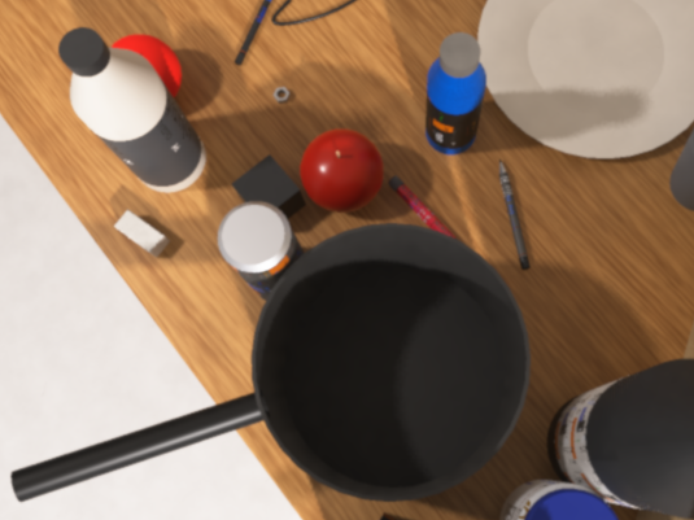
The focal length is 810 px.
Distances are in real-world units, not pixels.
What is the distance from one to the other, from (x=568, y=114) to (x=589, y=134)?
0.03 m

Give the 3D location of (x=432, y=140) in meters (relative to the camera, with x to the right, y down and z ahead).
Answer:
(0.076, -0.106, 0.717)

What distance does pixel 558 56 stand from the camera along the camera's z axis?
2.429 feet

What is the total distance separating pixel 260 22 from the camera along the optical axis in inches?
30.36

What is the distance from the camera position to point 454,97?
2.043 ft

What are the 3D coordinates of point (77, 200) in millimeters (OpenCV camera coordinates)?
(-242, -53, 747)

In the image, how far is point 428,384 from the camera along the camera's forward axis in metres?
0.68

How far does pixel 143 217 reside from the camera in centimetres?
73.8

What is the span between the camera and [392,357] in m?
0.69

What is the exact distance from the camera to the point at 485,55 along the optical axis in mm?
735

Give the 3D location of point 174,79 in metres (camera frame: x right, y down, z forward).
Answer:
(-0.151, -0.158, 0.726)

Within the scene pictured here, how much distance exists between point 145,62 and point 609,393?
0.40 meters

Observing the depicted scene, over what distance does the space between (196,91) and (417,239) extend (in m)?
0.28

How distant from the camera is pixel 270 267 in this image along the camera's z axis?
0.58 metres

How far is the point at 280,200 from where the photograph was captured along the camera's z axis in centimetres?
68.8

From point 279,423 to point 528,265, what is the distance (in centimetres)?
25.3
